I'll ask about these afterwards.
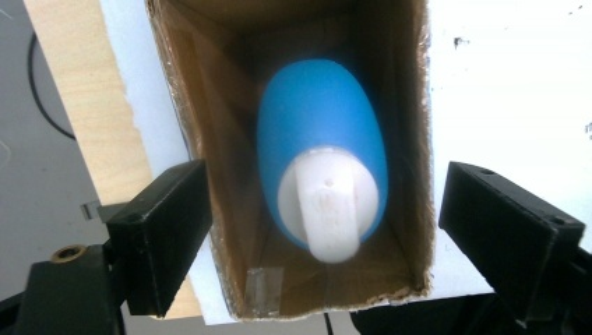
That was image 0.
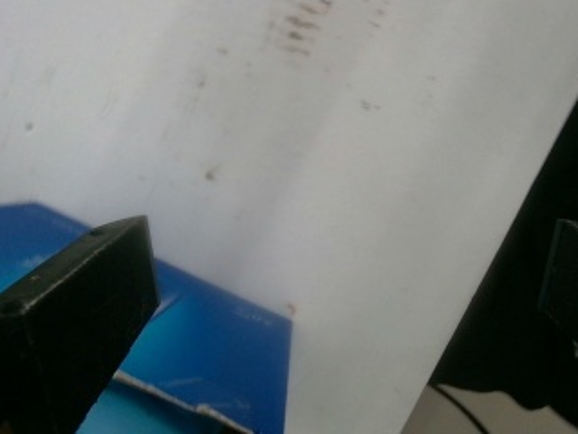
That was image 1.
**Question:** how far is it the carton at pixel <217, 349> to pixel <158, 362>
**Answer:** Around 0.047 metres.

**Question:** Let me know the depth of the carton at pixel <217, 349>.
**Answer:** Somewhere near 0.249 metres.

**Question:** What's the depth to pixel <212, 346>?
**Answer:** The camera is 0.251 metres from pixel <212, 346>.

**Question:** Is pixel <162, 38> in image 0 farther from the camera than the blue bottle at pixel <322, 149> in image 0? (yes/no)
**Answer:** Yes

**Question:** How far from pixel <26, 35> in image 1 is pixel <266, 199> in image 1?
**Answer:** Around 0.236 metres, point to point.

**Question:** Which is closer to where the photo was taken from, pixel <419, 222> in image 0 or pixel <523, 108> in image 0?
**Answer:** pixel <419, 222> in image 0

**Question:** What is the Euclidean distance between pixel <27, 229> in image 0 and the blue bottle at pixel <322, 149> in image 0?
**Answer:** About 1.475 metres.

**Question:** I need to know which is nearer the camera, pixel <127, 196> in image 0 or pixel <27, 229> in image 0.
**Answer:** Going with pixel <127, 196> in image 0.

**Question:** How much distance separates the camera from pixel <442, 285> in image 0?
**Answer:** I'd say 0.318 metres.

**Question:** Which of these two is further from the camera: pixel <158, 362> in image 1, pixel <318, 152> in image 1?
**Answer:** That would be pixel <318, 152> in image 1.

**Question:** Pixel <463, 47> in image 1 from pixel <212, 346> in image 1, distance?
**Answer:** Roughly 0.303 metres in a straight line.

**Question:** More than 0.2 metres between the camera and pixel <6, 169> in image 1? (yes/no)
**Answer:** Yes

